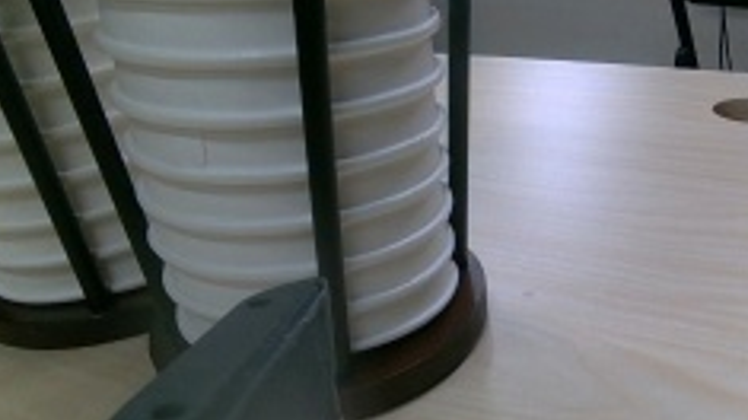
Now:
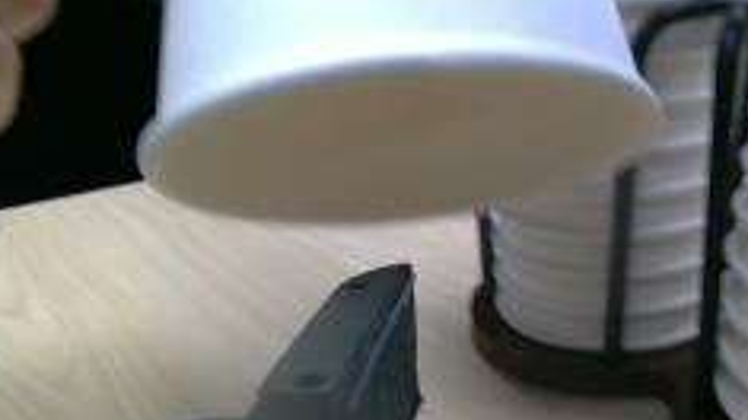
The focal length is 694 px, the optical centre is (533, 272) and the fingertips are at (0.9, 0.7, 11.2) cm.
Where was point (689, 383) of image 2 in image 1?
[167, 313]
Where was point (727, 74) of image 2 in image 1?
[43, 2]
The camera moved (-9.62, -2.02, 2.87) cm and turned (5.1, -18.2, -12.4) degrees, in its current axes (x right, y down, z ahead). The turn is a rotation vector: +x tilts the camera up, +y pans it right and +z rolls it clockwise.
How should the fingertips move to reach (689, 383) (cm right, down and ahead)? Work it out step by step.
Match in image 1: (167, 313)
Lens distortion: small
Without the rotation = (167, 313) rotated by (-5.1, 18.2, 12.4) degrees = (407, 318)
Disparity in x = 407 - 689 = -282 px
Pixels from centre = 407 - 533 = -126 px
Depth = (focal length × move right - pixels from centre × move ahead) / disparity = (694 × (-9.62) - (-126) × 2.87) / (-282) = (-6676.28 - (-361.62)) / (-282) = -6314.66 / (-282) = 22.4 cm
Right of the camera = (x - centre x) × depth / focal length = (689 - 533) × 22.4 / 694 = 5.0 cm
Down from the camera = (y - centre y) × depth / focal length = (383 - 272) × 22.4 / 694 = 3.6 cm
From the fingertips = (right, down, depth) - fingertips = (5.0, 3.6, 22.4) - (0.9, 0.7, 11.2) = (4.1, 2.9, 11.2) cm
If I closed now, would that point be between the fingertips? no
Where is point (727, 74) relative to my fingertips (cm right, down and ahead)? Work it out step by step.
Match in image 1: (43, 2)
Lens distortion: small
Without the rotation = (43, 2) rotated by (-5.1, 18.2, 12.4) degrees = (377, 41)
Disparity in x = 377 - 727 = -350 px
Pixels from centre = 377 - 533 = -156 px
Depth = (focal length × move right - pixels from centre × move ahead) / disparity = (694 × (-9.62) - (-156) × 2.87) / (-350) = (-6676.28 - (-447.72)) / (-350) = -6228.56 / (-350) = 17.8 cm
Right of the camera = (x - centre x) × depth / focal length = (727 - 533) × 17.8 / 694 = 5.0 cm
Down from the camera = (y - centre y) × depth / focal length = (74 - 272) × 17.8 / 694 = -5.1 cm
From the fingertips = (right, down, depth) - fingertips = (5.0, -5.1, 17.8) - (0.9, 0.7, 11.2) = (4.1, -5.8, 6.6) cm
If I closed now, would that point be between the fingertips? no
